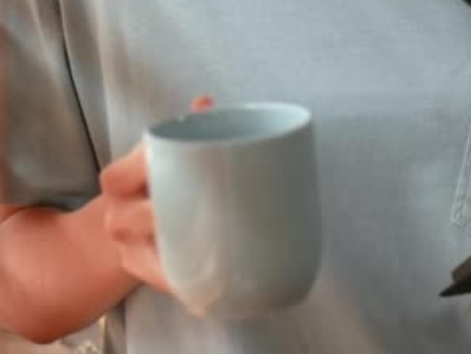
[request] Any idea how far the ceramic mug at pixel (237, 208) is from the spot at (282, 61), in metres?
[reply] 0.257 metres.
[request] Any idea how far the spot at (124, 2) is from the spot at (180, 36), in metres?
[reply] 0.043 metres.
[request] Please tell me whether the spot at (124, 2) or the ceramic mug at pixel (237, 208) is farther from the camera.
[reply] The spot at (124, 2).
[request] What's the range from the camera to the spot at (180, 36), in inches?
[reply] 43.4 inches.
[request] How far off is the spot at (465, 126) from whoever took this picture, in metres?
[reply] 1.131 metres.
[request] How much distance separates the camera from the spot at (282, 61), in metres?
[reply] 1.101 metres.
